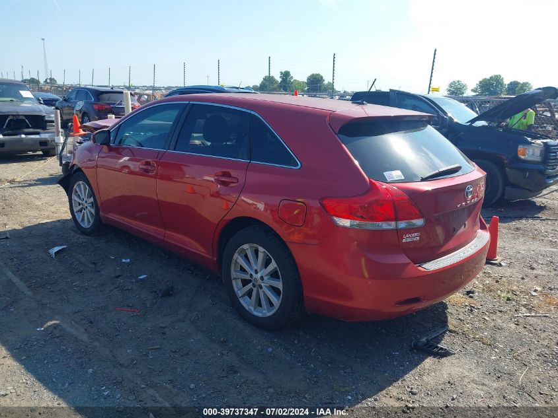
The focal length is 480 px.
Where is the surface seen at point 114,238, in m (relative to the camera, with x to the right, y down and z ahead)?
(-2.00, 0.36, 5.78)

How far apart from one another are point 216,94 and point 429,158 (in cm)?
213

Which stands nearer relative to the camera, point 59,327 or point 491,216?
point 59,327

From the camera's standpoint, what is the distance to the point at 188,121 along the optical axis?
14.8 ft

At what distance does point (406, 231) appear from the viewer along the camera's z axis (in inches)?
125

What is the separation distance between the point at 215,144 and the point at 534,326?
3109 millimetres

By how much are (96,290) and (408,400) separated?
2931 millimetres

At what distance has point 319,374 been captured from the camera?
129 inches

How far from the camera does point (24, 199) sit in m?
7.61

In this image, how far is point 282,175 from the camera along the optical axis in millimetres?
3514

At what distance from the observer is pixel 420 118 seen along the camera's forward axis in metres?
3.96

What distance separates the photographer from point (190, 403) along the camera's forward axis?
2.96m

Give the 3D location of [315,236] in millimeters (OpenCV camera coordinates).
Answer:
(246, 185, 3264)

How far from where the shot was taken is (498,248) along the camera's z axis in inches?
236

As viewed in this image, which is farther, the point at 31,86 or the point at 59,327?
the point at 31,86

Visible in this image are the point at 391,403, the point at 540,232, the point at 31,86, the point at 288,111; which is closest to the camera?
the point at 391,403

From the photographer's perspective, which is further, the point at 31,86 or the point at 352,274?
the point at 31,86

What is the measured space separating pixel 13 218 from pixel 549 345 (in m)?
6.47

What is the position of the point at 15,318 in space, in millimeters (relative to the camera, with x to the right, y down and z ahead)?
(-2156, 898, 3905)

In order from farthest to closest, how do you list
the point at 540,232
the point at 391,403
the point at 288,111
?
the point at 540,232 > the point at 288,111 > the point at 391,403

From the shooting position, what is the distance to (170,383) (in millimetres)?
3138

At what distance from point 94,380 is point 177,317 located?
3.11 feet

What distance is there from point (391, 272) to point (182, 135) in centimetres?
240
